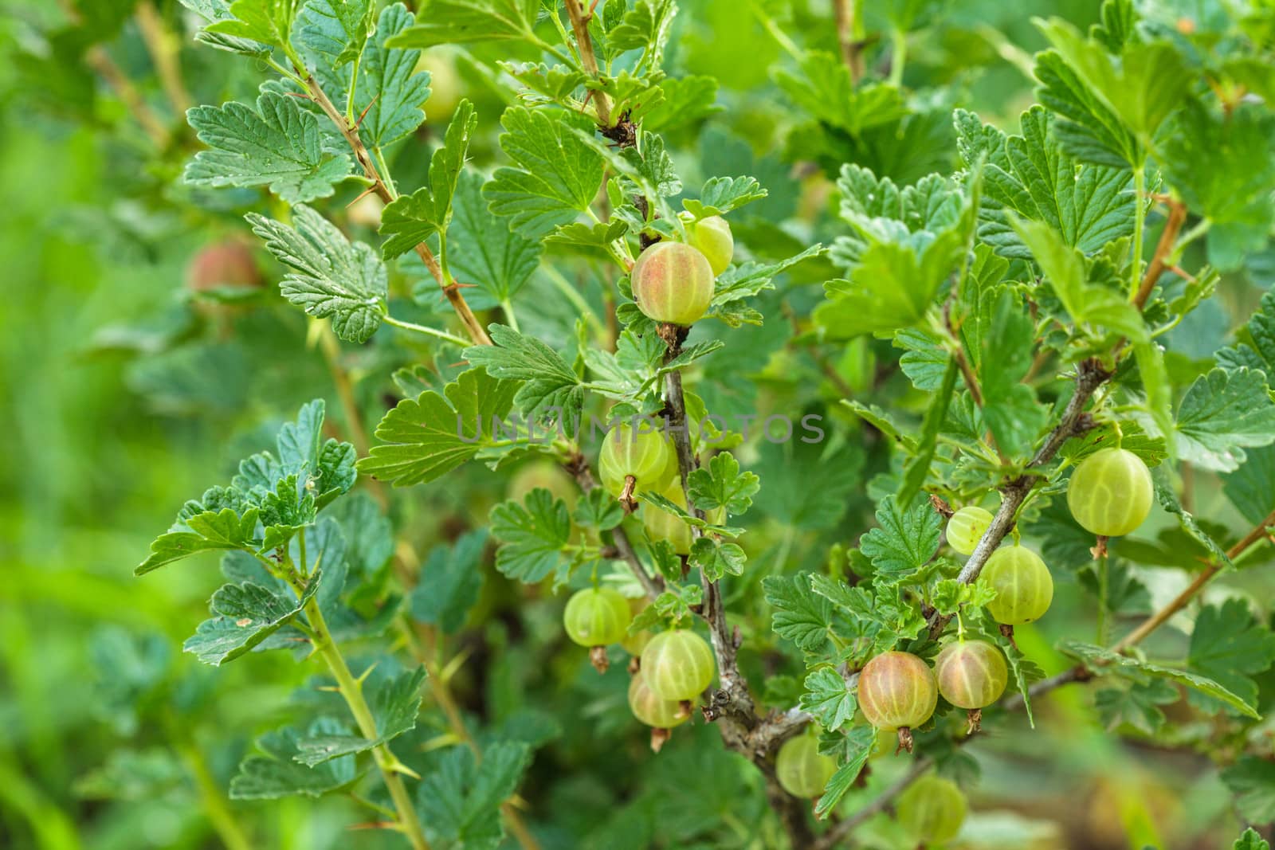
Operator: For this image, determine the depth of the small young leaf seen at (439,429). (Unit: millimetres)
Robot: 308
Operator: depth from camera for the green lobed leaf seen at (1043,186)
(Unit: millimetres)
Robot: 294
Operator: What distance separates the cluster of gooseberries seen at (653,654) from the camera? (Unit: millimetres)
Robot: 313
Operator: Depth of the red-blushed gooseberry seen at (672,283) from the viewer? (Unit: millimetres)
Robot: 278
Operator: So is the brown stem seen at (1026,482) further from the camera than 100 mm, would you say?
Robot: Yes
